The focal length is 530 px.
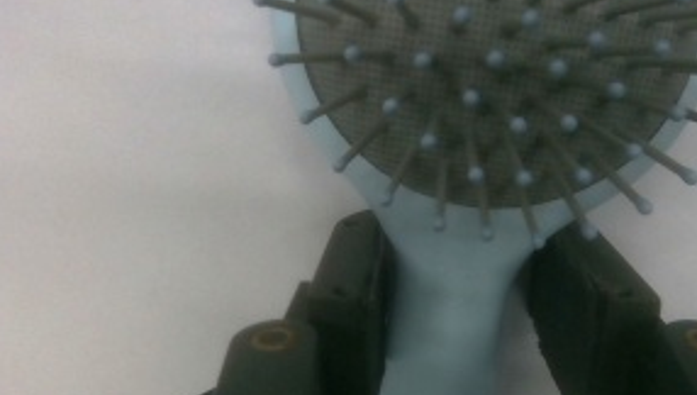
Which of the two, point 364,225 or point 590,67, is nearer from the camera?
point 590,67

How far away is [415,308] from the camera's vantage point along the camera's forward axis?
84mm

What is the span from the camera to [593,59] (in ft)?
0.223

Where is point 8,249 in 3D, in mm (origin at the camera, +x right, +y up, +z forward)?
(-71, -11, 121)

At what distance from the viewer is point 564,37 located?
0.220 ft

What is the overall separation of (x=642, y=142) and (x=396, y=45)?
0.036m

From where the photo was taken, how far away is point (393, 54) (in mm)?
74

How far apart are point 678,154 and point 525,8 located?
0.054m

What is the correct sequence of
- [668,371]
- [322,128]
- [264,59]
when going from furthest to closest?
[264,59]
[322,128]
[668,371]

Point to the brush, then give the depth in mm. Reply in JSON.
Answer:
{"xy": [508, 81], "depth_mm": 71}

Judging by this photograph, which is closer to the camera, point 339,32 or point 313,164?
point 339,32

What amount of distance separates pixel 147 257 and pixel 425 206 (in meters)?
0.066

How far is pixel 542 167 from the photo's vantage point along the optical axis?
7.3 centimetres

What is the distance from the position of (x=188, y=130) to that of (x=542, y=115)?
2.76 inches

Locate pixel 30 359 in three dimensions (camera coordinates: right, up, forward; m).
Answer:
(-0.070, -0.036, 0.126)

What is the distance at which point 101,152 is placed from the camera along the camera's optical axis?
0.373 ft

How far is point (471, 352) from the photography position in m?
0.083

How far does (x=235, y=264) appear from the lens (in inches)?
4.51
